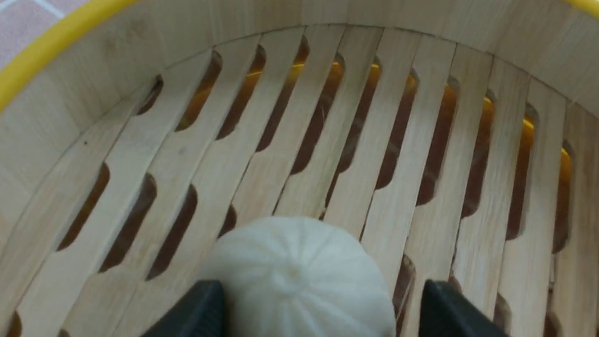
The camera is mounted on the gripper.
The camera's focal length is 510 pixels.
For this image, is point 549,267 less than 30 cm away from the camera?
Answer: Yes
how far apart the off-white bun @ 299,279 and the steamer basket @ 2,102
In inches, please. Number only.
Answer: 3.4
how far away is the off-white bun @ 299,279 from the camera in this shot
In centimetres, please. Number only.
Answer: 11.1
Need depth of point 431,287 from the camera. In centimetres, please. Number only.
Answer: 10.9
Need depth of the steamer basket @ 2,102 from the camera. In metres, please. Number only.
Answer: 0.129
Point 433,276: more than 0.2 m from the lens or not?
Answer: No
